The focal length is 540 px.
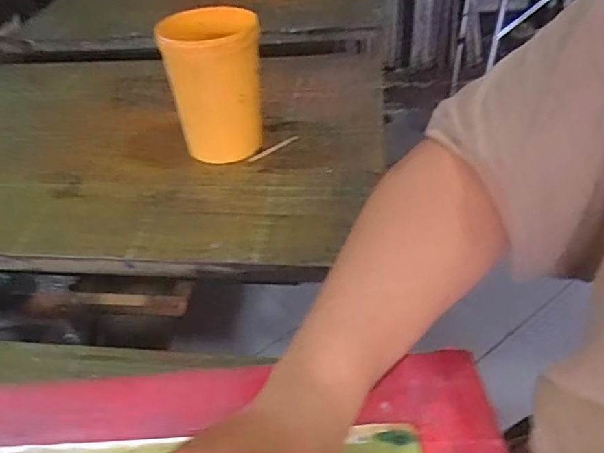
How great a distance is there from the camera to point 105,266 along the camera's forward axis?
0.427m

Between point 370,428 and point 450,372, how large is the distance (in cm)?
5.6

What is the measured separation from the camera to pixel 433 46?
2.323 metres

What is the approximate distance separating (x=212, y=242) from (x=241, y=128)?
140 millimetres

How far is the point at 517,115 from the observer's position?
0.916ft

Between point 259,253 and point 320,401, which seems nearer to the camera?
point 320,401

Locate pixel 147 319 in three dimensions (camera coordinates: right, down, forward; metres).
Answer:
(-0.349, 0.208, 1.192)

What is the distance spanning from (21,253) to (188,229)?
13.8 cm

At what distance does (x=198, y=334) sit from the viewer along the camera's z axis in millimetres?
1280

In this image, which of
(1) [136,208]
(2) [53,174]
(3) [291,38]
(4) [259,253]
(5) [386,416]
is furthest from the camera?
(3) [291,38]

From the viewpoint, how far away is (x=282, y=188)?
48.7 cm

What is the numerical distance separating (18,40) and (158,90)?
15.21 inches

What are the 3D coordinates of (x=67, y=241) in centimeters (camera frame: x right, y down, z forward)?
(-19.5, 1.3, 44.0)

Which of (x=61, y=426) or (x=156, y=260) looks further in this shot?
(x=156, y=260)

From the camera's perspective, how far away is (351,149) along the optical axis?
0.544 m

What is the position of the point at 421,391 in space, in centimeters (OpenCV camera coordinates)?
(6.3, 8.8, 28.8)

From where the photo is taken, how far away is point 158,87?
2.175 feet

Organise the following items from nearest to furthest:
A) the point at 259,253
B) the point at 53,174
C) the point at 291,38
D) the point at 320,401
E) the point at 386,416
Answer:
the point at 320,401 → the point at 386,416 → the point at 259,253 → the point at 53,174 → the point at 291,38

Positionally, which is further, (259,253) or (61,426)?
(259,253)

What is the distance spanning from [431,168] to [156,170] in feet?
0.962

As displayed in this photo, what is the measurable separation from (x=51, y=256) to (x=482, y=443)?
344mm

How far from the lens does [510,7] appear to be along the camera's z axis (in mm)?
1698

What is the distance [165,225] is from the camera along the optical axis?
1.487ft
